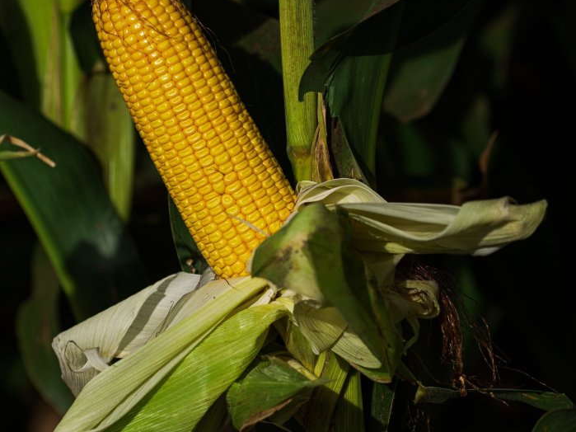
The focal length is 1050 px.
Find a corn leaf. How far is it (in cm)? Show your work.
Position in the image: (425, 222)
Endpoints: (297, 204), (534, 229)
Apparent span = sqrt((534 - 297)**2 + (229 - 204)**2) = 238 px
Real span ~ 11.3 cm
Distance from the camera = focal length * real span / apparent span = 1050 * 11.3 / 238 = 49.9 cm
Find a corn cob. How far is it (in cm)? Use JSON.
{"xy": [186, 113], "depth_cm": 53.3}
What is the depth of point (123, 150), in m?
0.773
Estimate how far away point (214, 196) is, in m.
0.545
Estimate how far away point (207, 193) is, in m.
0.545
